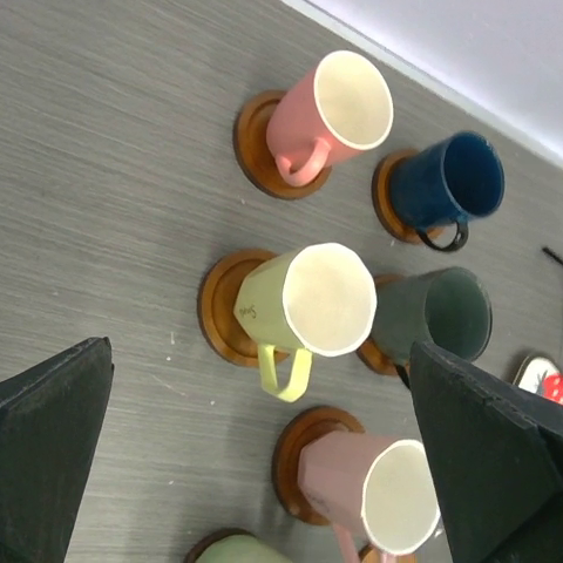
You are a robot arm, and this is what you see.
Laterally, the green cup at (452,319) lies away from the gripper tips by 19.2 cm to the right.
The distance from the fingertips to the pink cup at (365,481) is 26.3 cm.
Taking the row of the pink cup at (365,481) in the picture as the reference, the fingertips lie above it.
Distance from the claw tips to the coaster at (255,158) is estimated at 35.9 cm.
